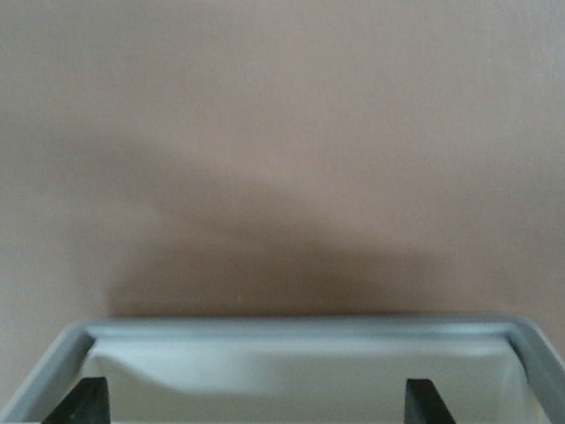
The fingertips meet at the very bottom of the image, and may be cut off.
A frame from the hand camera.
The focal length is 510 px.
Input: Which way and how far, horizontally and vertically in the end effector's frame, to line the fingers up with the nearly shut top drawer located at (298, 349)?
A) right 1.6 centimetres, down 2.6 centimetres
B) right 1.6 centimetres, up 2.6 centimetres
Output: A
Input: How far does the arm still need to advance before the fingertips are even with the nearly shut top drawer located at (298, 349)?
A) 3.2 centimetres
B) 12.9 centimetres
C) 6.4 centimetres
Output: B
